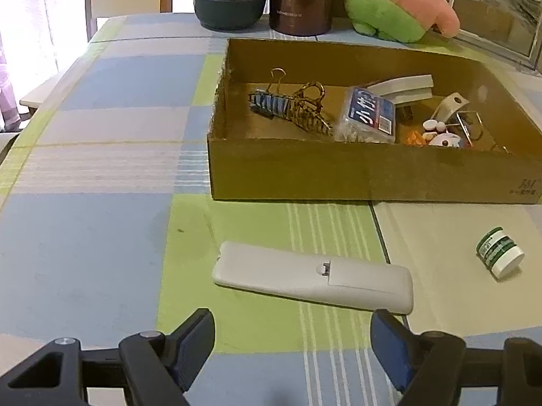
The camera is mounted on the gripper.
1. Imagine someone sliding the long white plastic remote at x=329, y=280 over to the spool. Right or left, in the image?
right
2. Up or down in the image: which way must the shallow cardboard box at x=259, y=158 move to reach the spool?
down
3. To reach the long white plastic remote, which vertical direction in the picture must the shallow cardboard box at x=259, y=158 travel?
down
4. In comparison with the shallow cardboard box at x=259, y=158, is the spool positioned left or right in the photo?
right
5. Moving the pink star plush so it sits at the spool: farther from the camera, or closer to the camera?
closer
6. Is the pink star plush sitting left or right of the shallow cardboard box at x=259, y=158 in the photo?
right
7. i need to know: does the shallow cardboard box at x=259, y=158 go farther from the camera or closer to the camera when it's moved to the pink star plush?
farther
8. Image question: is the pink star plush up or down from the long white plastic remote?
up
